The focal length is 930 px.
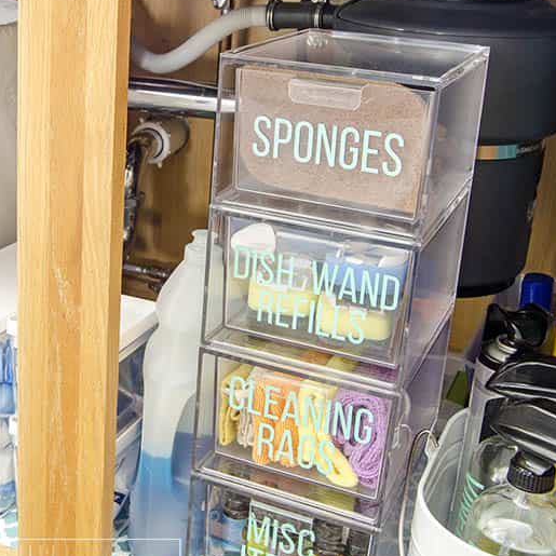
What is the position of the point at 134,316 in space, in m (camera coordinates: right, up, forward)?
(-0.16, -0.04, 1.04)

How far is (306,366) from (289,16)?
1.66 ft

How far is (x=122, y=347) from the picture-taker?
3.32ft

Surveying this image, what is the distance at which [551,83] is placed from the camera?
0.95 meters

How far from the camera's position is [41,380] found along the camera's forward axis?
0.90 metres

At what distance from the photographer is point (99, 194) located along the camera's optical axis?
81 cm

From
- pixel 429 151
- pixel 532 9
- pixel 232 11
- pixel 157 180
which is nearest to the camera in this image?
pixel 429 151

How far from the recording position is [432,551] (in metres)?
0.82

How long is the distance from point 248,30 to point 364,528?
753 mm

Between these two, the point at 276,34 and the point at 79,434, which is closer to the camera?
the point at 79,434

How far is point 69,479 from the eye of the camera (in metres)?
0.92

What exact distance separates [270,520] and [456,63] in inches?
18.9

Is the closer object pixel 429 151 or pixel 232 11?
pixel 429 151

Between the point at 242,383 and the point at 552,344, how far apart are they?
0.43 m

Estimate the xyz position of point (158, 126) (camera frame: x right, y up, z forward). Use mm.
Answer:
(-170, 215, 1319)

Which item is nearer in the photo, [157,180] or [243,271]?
[243,271]

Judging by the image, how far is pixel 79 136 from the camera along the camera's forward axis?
31.7 inches

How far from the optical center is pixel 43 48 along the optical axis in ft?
2.60

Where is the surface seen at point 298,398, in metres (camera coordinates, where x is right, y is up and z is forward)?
(0.02, -0.11, 0.88)

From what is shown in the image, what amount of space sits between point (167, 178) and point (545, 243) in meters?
0.59

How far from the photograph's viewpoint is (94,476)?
907 mm

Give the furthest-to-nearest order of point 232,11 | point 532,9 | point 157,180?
1. point 157,180
2. point 232,11
3. point 532,9

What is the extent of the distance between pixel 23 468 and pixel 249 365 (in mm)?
253
